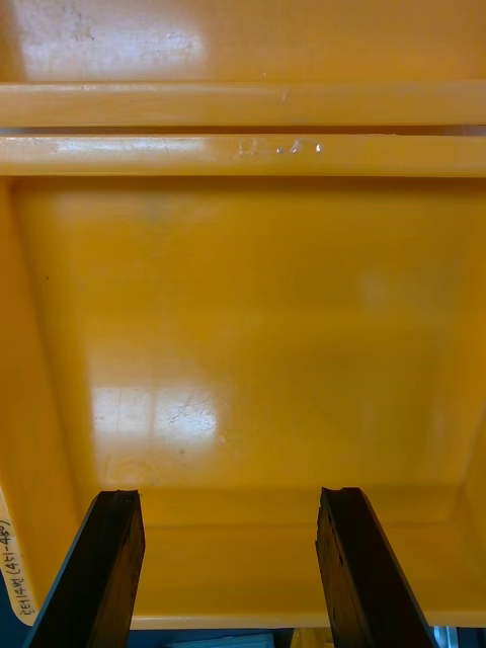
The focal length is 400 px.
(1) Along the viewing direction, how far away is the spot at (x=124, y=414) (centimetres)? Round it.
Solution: 27 centimetres
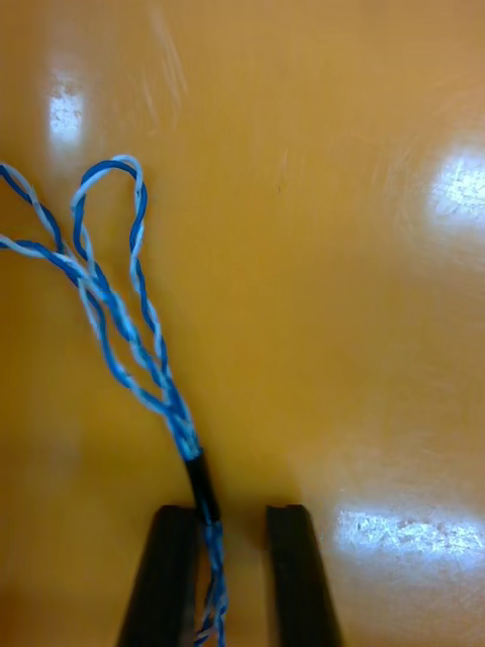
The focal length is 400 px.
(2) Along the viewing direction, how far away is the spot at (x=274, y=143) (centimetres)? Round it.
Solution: 8 centimetres
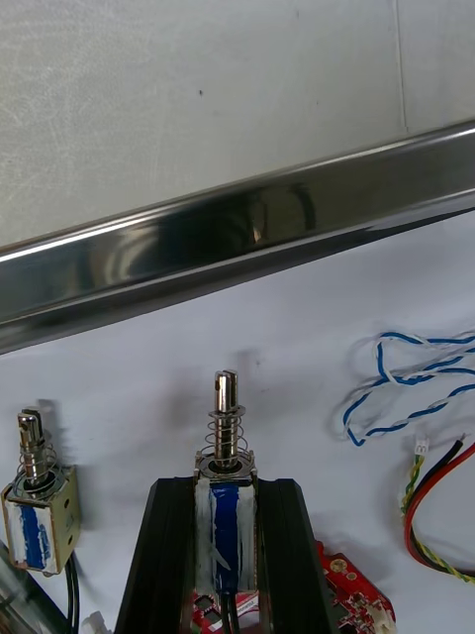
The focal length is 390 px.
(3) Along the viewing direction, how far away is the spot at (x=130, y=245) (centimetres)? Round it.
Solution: 7 centimetres
